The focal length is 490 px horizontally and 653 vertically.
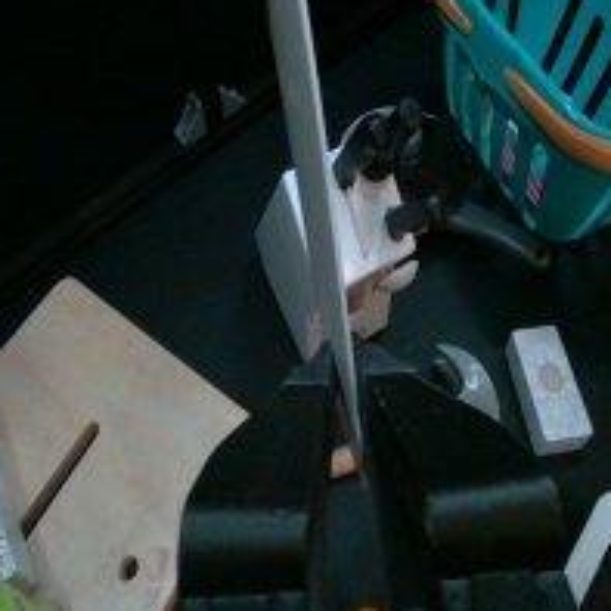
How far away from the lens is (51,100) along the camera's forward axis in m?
0.367

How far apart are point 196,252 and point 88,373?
175mm

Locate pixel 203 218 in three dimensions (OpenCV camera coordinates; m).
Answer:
(-0.090, -0.058, 0.432)

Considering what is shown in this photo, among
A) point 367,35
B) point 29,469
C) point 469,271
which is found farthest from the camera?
point 367,35

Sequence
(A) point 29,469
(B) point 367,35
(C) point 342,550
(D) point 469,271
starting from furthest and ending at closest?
(B) point 367,35, (D) point 469,271, (C) point 342,550, (A) point 29,469

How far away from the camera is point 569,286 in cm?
38.3

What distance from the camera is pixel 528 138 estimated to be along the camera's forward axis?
1.207 feet

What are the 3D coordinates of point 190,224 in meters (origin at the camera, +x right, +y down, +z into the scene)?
(-0.100, -0.053, 0.428)

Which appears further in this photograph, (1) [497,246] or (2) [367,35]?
(2) [367,35]

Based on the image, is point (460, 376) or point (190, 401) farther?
point (460, 376)

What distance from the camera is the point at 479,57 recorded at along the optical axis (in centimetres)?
38.2

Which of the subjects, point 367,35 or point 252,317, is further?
point 367,35

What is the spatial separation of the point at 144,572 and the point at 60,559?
0.120 feet

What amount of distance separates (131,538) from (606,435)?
1.005 feet

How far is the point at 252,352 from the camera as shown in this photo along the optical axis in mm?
373

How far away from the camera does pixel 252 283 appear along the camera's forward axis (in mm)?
400

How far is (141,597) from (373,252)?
0.178 m

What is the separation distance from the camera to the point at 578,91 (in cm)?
46.3

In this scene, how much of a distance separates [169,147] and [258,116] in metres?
0.090

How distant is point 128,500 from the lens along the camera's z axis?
0.739 feet

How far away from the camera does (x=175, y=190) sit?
446 mm

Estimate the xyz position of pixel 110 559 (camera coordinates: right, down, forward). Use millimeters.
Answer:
(-84, 82, 215)

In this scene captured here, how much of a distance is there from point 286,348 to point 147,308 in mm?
117
